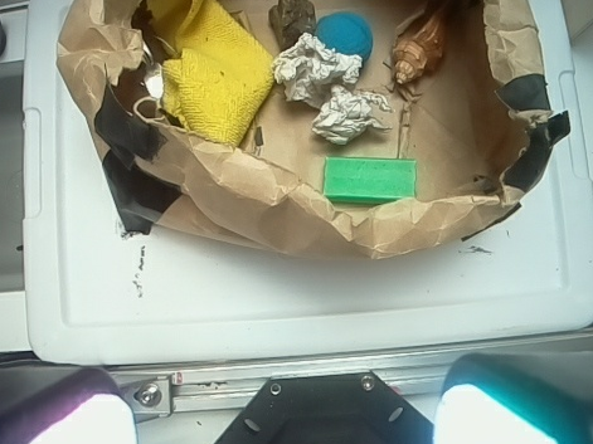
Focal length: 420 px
How far is the block located at column 369, row 181 from pixel column 53, row 157?
About 230 millimeters
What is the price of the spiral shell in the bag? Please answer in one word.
Unknown
Work out how far the ball located at column 344, row 34 is from the camera's viewpoint.
About 268 millimeters
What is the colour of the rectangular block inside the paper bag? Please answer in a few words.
Bright green
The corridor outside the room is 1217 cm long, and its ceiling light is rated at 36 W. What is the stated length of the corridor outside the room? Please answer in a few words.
1217 cm
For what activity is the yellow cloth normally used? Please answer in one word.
Cleaning
When you look at this photo, can you tell me which of the two, the paper bag located at column 270, row 196 or the bin lid located at column 306, row 284, is positioned farther away from the camera that took it?
The bin lid
